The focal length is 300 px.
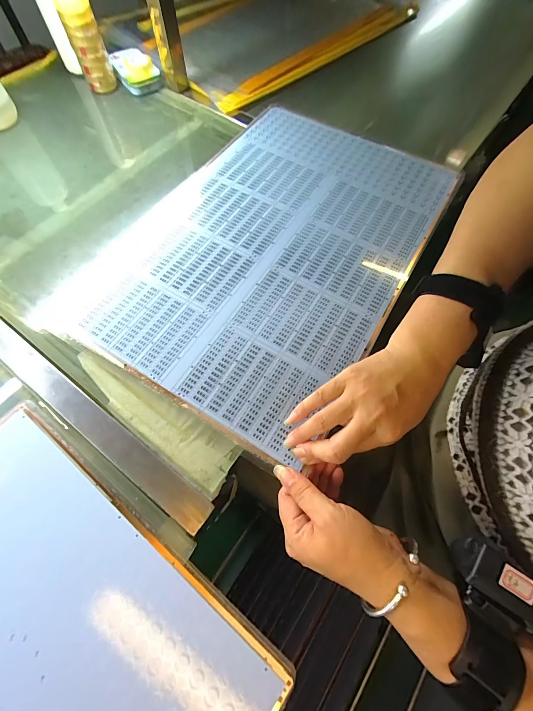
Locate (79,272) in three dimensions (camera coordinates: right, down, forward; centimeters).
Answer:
(-23.6, -10.4, 38.2)

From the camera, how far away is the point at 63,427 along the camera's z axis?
11.96 inches

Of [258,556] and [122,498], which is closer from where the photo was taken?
[122,498]

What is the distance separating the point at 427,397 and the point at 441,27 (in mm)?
2552

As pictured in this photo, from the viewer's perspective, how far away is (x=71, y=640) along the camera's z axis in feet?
4.115

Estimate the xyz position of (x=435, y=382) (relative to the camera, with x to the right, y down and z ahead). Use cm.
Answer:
(14.9, 2.4, 26.6)

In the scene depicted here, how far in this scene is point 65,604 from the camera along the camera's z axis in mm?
1315

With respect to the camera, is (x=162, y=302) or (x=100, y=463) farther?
(x=162, y=302)

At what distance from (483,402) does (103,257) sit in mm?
467

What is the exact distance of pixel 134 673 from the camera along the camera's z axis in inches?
50.68

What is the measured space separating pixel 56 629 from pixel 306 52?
2.100 metres

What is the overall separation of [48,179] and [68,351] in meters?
0.433

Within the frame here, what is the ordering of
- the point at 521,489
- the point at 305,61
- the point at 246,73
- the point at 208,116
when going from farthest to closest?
the point at 246,73 → the point at 305,61 → the point at 208,116 → the point at 521,489

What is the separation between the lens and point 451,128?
1214mm

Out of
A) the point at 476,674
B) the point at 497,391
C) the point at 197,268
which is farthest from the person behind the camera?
the point at 197,268

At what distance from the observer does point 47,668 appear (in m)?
1.178

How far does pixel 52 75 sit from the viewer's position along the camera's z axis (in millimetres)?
528

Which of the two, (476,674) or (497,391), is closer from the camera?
(476,674)

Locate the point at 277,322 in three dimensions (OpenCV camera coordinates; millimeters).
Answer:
(13, -40, 361)

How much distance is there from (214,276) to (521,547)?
0.406 metres

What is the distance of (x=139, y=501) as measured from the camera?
0.281 metres

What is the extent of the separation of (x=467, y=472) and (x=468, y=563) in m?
0.122

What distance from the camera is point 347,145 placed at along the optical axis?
50.6 centimetres
